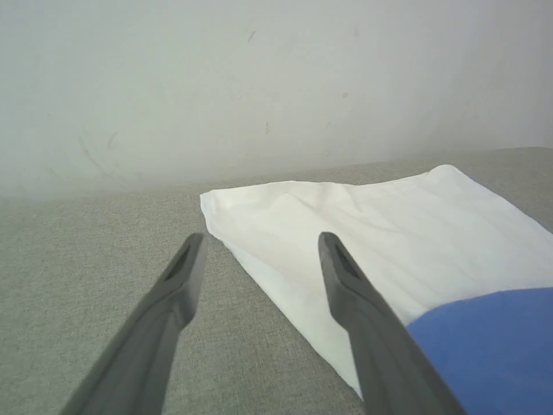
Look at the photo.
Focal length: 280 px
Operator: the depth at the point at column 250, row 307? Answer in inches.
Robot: Maybe 8.3 inches.
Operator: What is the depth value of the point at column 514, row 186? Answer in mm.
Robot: Estimated at 367 millimeters.
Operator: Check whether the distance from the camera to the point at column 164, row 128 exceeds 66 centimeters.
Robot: no
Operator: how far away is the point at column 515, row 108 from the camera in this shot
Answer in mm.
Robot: The depth is 548 millimeters.
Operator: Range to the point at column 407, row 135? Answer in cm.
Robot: 52.7 centimeters or so.
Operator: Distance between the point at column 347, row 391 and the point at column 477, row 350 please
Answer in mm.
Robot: Best guess: 84 millimeters.
